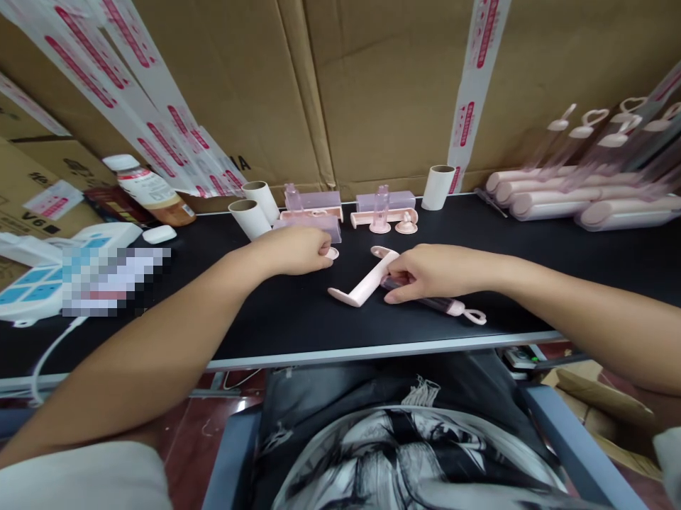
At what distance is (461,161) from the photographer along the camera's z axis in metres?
0.429

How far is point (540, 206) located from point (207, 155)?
0.581 m

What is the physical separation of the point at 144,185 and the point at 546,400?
31.87 inches

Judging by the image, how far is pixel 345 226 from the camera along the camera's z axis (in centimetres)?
42.1

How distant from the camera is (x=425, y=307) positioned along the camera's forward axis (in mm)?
273

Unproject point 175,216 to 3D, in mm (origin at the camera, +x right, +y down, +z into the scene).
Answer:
(-316, -99, 449)

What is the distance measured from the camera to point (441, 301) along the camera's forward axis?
27.4 centimetres

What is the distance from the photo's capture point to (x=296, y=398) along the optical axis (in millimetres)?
403

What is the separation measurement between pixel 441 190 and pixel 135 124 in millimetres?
508

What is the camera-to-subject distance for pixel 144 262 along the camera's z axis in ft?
1.263

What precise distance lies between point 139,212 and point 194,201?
0.099 meters

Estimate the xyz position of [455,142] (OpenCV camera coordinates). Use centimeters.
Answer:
(21.0, -27.1, 39.7)

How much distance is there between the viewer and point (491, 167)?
1.446 feet

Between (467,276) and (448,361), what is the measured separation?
338 mm

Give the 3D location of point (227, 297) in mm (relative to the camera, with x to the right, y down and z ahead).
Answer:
(-109, 54, 225)

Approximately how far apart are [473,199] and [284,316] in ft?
1.542

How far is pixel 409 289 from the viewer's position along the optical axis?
0.254 meters

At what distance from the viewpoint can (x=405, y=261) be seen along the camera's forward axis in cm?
25.6
